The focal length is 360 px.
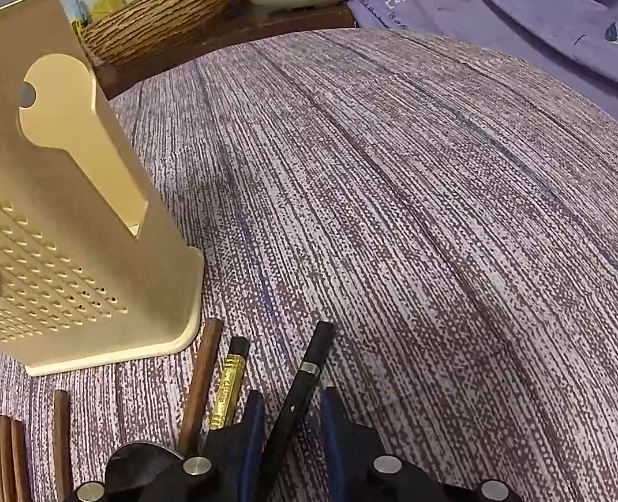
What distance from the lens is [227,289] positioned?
168 mm

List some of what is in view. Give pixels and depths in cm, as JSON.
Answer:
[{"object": "black chopstick", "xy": [294, 415], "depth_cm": 11.8}, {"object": "striped cloth", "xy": [467, 265], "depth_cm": 14.8}]

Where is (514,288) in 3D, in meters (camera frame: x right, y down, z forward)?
(0.090, 0.013, 0.136)

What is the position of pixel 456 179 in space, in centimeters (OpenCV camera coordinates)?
(8.2, -4.2, 18.5)

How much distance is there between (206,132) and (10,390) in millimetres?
251

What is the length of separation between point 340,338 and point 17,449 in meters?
0.192

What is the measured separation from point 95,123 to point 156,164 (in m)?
0.169

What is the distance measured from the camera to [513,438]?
9.8 cm

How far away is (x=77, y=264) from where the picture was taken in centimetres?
10.1

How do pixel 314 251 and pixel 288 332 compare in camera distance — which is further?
pixel 314 251

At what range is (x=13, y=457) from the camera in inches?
4.85

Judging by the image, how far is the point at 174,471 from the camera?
0.067 m

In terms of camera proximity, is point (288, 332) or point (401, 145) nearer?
point (288, 332)

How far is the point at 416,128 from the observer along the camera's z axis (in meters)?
0.223

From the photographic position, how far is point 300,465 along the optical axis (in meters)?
0.109

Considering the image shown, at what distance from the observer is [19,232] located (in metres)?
0.084

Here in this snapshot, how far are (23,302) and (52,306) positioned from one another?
0.047 ft

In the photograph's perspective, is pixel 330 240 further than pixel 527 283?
Yes
